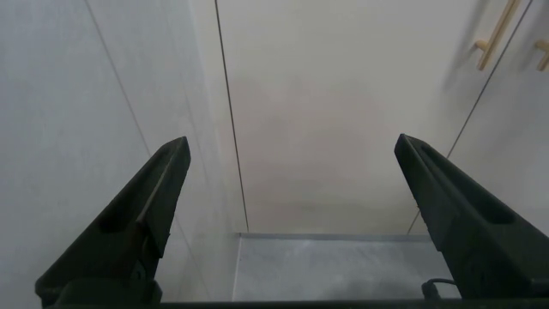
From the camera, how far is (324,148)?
1.615ft

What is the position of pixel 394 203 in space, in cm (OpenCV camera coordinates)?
(26.9, 10.1, 62.6)

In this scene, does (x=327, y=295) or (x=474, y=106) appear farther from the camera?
(x=327, y=295)

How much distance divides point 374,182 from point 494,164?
0.229 metres

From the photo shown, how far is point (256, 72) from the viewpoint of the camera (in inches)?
15.04

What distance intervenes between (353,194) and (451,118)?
23.6cm

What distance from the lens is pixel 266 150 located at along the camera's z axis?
0.493 m

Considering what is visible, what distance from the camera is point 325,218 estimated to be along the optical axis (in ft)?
2.187

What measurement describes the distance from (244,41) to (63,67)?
0.221 metres

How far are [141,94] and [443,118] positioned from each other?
18.11 inches

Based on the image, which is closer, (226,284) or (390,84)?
(390,84)

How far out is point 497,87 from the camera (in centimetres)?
42.7

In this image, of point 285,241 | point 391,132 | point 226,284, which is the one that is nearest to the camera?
point 391,132

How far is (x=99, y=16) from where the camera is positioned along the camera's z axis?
0.197m

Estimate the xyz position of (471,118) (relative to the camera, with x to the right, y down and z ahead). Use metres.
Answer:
(0.334, -0.070, 0.468)

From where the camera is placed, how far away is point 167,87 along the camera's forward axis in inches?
11.87

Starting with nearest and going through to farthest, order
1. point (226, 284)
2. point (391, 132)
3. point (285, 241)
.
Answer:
1. point (391, 132)
2. point (226, 284)
3. point (285, 241)

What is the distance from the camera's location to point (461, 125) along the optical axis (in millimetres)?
479

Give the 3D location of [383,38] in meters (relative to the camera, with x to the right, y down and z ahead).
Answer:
(0.139, -0.156, 0.355)

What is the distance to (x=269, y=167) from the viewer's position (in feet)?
1.734

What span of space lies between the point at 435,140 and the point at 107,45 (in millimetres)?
514

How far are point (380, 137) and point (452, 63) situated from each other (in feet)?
0.492

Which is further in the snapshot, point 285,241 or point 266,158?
point 285,241
